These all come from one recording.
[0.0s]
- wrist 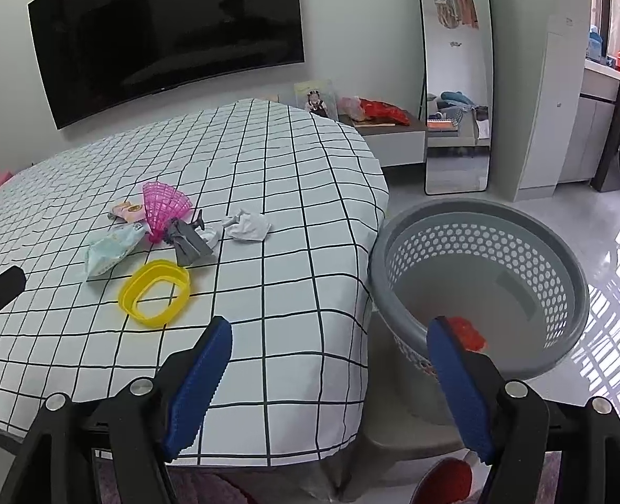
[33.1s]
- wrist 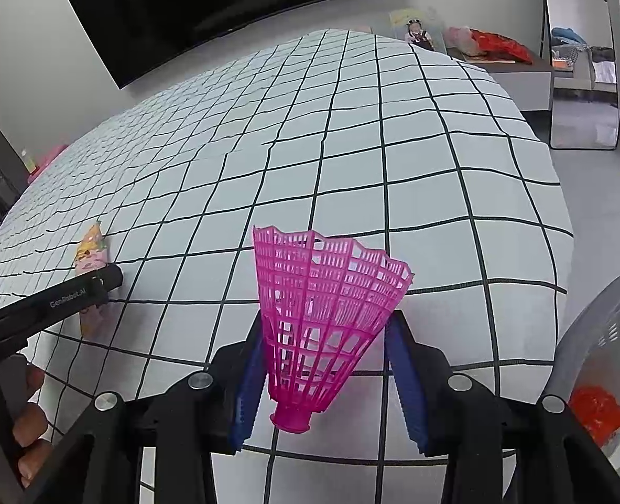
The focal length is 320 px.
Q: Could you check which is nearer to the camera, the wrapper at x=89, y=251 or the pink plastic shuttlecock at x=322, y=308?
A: The pink plastic shuttlecock.
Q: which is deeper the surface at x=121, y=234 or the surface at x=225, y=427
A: The surface at x=121, y=234.
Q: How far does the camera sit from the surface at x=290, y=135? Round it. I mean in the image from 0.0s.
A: 0.57 m.
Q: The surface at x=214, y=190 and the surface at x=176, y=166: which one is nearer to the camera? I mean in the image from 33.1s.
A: The surface at x=214, y=190.
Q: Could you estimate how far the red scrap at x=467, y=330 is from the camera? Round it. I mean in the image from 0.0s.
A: 0.47 m.
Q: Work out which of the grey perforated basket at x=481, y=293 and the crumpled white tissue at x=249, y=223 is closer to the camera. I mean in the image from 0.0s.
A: The crumpled white tissue.
